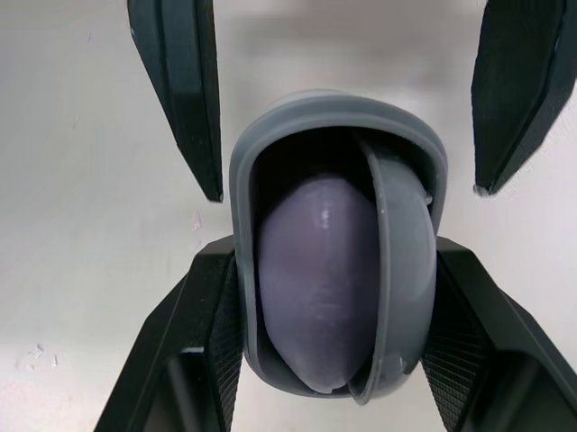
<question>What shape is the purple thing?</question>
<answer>A rounded oval.</answer>
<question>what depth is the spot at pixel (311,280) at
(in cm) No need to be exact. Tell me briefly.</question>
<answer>I'd say 6cm.</answer>
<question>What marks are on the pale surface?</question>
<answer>It has a few small scuffs and faint pinkish specks.</answer>
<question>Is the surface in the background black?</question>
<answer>No, it's whitish.</answer>
